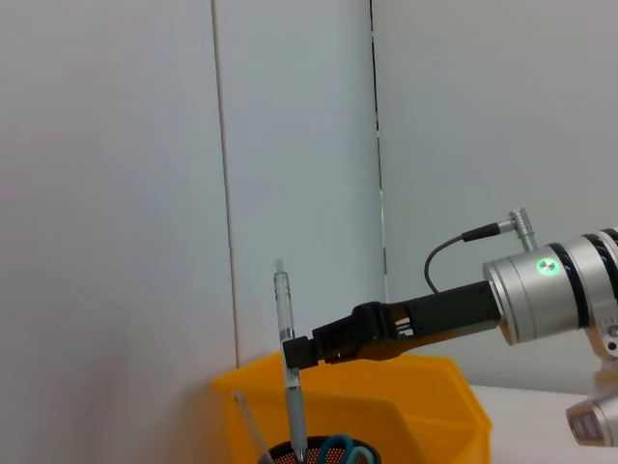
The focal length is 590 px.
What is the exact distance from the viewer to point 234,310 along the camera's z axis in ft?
2.00

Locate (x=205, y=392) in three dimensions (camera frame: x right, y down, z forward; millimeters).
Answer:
(-94, 153, 570)

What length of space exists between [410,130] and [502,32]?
18.2 cm

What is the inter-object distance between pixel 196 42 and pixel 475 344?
23.48 inches

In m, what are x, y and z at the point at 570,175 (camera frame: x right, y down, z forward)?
(0.361, -0.079, 0.801)

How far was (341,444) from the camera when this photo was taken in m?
0.42

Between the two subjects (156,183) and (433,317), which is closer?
(433,317)

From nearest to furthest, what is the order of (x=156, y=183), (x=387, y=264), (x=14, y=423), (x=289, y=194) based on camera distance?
(x=14, y=423)
(x=156, y=183)
(x=289, y=194)
(x=387, y=264)

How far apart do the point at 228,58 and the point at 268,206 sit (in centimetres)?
16.5

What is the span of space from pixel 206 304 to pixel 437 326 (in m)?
0.28

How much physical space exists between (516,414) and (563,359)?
146mm

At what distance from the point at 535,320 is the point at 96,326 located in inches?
12.73

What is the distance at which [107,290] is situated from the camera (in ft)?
1.56

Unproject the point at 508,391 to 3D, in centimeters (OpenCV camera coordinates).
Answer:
(28.6, 21.8, 82.4)

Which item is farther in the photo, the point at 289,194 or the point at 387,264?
the point at 387,264

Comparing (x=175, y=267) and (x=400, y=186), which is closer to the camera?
(x=175, y=267)

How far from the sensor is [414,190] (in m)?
0.91

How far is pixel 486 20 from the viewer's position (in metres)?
0.83

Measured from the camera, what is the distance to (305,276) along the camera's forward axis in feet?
2.42

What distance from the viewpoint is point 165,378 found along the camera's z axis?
526 mm

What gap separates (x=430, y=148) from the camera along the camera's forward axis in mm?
892

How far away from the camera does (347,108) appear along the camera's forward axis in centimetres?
83.7

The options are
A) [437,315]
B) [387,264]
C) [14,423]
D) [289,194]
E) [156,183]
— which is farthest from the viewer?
[387,264]
